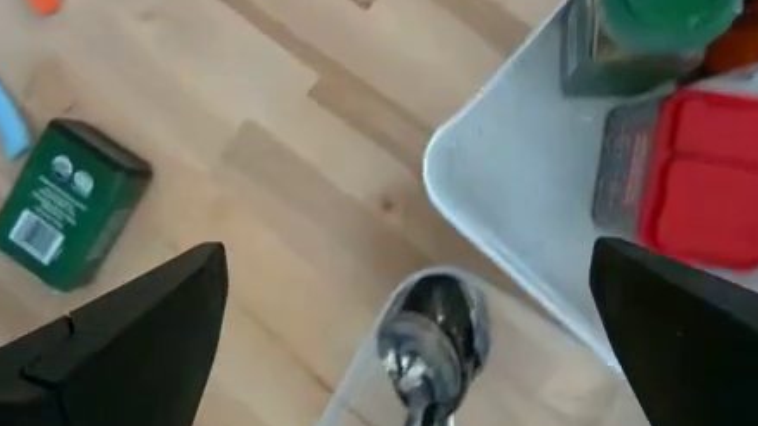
Ignore everything else; how wide is the green seasoning can at column 75, row 195? Roughly is fine. 6 centimeters
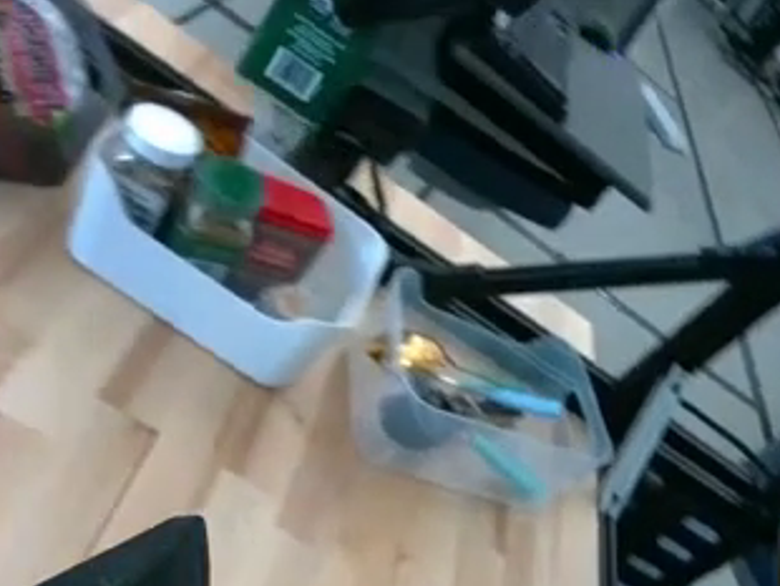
Ignore everything else; how wide is the white-lidded jar? Roughly is fine. 5 centimeters
